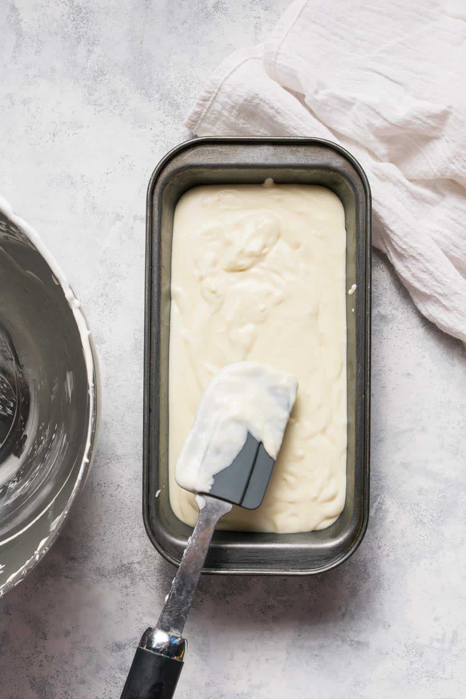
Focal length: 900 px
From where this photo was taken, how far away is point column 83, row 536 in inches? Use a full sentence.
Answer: The distance between the lens and point column 83, row 536 is 22.2 inches.
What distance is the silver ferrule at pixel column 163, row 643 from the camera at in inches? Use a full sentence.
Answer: The silver ferrule at pixel column 163, row 643 has a depth from the camera of 18.8 inches.
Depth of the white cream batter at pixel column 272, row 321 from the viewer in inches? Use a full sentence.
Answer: The camera sees the white cream batter at pixel column 272, row 321 at a depth of 21.0 inches.
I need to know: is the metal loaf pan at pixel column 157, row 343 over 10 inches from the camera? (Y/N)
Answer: Y.
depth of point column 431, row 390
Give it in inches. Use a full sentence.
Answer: Point column 431, row 390 has a depth from the camera of 22.5 inches.
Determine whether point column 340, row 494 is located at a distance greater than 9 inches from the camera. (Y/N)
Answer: Y.
